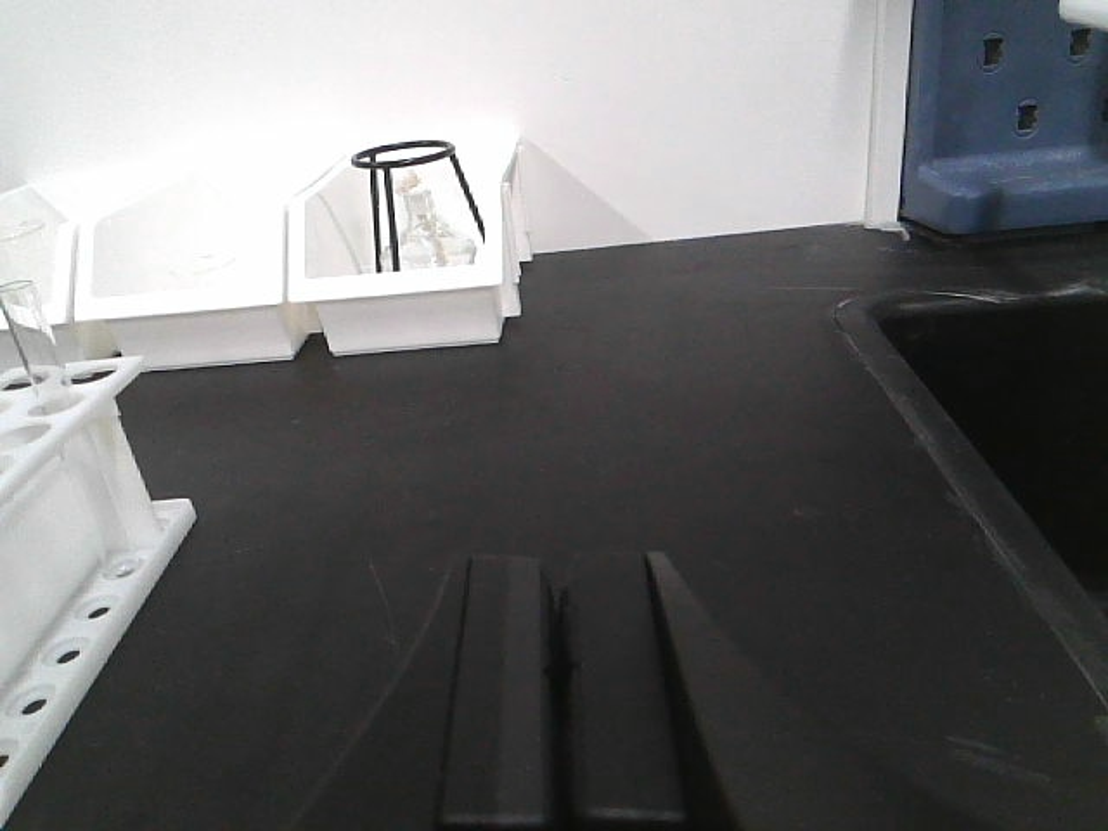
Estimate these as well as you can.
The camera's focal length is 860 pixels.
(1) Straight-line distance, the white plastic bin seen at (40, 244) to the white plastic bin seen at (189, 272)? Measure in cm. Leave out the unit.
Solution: 11.9
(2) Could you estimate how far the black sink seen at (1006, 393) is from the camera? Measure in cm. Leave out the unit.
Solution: 63.3
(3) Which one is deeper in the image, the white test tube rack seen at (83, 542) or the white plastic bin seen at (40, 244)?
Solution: white plastic bin
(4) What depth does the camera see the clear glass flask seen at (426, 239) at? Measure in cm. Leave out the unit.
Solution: 68.9
